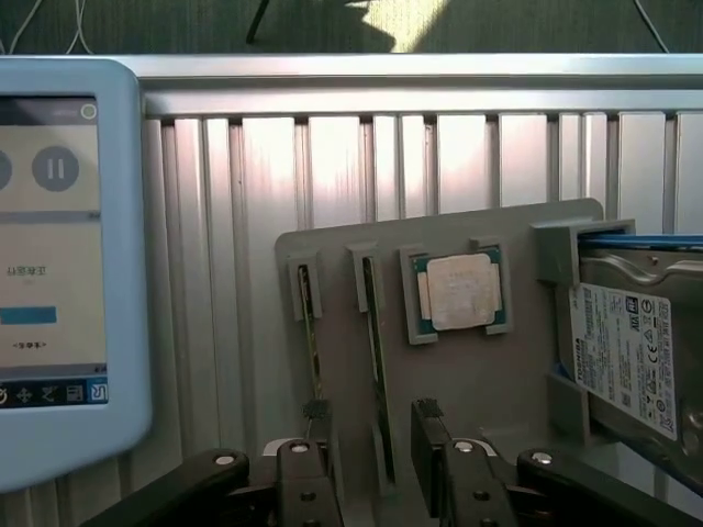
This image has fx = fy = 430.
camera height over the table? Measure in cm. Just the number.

27.0

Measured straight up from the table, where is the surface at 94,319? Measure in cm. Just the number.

3.4

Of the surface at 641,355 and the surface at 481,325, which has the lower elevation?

surface at 481,325

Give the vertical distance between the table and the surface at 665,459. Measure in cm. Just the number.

9.6

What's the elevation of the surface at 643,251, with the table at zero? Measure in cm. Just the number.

8.6

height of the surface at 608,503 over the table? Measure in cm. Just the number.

19.5

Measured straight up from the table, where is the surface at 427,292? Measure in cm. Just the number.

2.0

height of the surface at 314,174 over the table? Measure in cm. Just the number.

0.0

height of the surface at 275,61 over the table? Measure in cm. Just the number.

0.0

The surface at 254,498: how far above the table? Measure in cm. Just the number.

17.8

